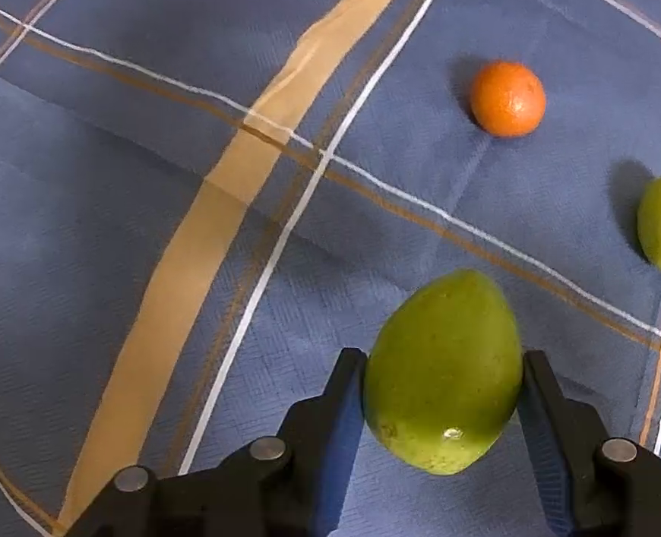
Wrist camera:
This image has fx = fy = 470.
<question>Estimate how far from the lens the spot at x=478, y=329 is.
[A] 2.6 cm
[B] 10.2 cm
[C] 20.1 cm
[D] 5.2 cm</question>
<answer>[B]</answer>
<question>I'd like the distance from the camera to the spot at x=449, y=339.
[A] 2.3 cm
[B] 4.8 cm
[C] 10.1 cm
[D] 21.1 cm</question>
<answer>[C]</answer>
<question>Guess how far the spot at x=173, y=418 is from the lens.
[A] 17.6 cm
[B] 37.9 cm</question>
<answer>[A]</answer>
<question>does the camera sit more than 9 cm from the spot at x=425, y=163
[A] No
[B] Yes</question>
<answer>[B]</answer>
